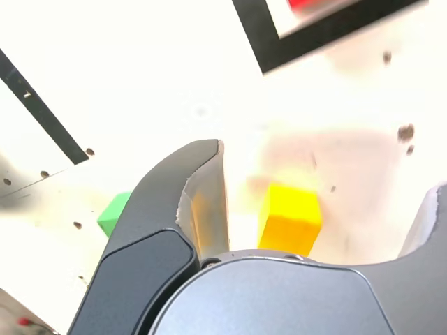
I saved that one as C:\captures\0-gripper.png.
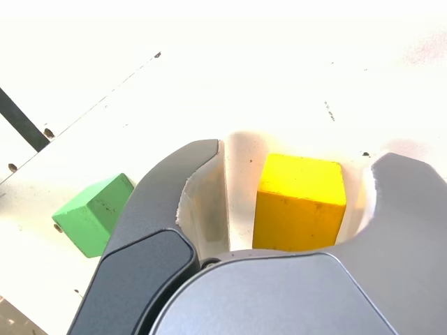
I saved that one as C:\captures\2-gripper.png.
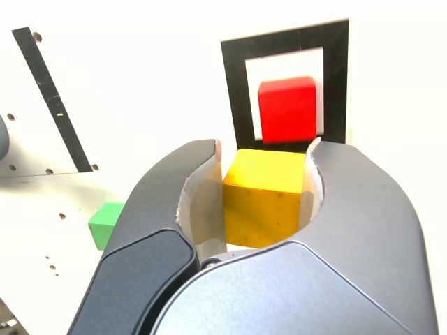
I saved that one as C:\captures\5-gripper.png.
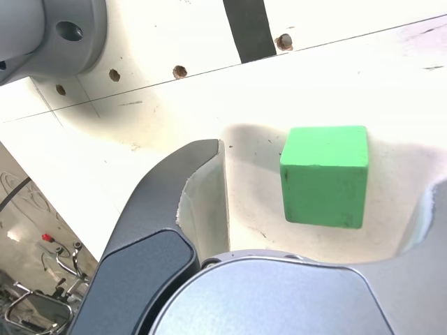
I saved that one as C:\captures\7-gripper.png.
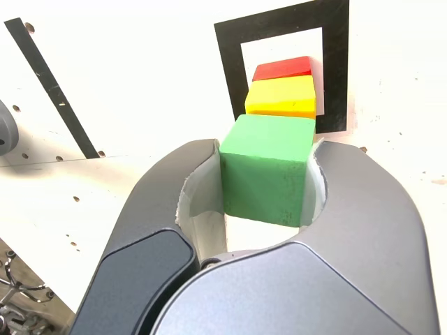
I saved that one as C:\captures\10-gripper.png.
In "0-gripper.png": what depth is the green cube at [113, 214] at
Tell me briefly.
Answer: About 9.1 inches.
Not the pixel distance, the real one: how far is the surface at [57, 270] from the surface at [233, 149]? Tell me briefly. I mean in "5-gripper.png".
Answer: Approximately 13.8 inches.
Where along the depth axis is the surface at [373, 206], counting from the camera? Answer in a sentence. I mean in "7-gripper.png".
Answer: The surface at [373, 206] sits about 6.9 inches away.
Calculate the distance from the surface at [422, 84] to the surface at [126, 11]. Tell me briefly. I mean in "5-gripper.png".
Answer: About 9.6 inches apart.
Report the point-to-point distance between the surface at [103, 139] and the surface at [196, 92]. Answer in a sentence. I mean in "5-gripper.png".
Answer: My estimate is 4.6 inches.
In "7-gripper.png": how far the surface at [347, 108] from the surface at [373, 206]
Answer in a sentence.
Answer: That's roughly 2.8 inches.
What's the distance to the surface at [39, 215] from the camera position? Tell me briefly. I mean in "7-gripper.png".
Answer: Maybe 82.6 inches.
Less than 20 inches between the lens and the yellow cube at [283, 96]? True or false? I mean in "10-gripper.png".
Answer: True.
